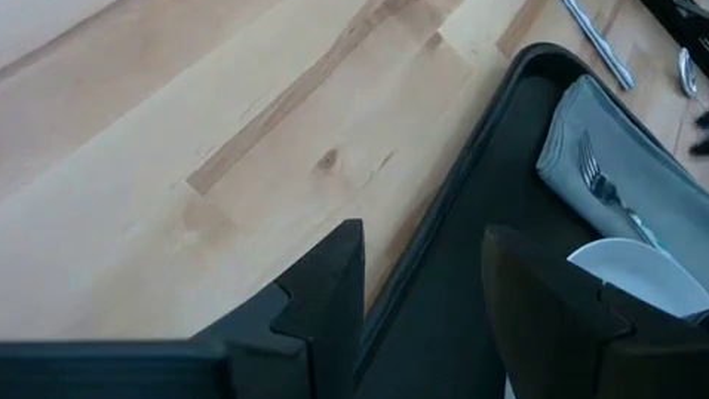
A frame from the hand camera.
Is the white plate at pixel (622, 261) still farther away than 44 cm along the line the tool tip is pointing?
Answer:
Nope.
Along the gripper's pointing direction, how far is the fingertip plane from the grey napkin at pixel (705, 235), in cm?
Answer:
For the fingertips to be even with the grey napkin at pixel (705, 235), the arm must advance 29.8 cm.
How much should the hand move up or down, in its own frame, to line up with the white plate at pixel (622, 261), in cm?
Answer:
The TCP, moving up or down in gripper coordinates to center on the white plate at pixel (622, 261), needs to go 14.3 cm down.
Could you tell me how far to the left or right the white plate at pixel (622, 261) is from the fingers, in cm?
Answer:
The lateral offset of the white plate at pixel (622, 261) from the gripper fingertips is 17.3 cm right.
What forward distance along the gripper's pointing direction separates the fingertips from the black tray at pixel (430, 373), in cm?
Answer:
Along where the gripper points, the separation between its tips and the black tray at pixel (430, 373) is 11.8 cm.
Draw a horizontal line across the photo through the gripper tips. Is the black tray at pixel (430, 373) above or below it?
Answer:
In the photo, the black tray at pixel (430, 373) is below the gripper tips.
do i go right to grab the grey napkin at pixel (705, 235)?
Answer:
Yep.
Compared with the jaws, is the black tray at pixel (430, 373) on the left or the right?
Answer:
Horizontally, the black tray at pixel (430, 373) is offset from the gripper to the right.
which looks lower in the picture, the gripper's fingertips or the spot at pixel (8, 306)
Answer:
In the picture, the spot at pixel (8, 306) appears lower than the gripper's fingertips.
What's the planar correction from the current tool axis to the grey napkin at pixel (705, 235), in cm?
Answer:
The sideways and vertical offset from the gripper's axis to the grey napkin at pixel (705, 235) is 29.2 cm right and 16.4 cm down.
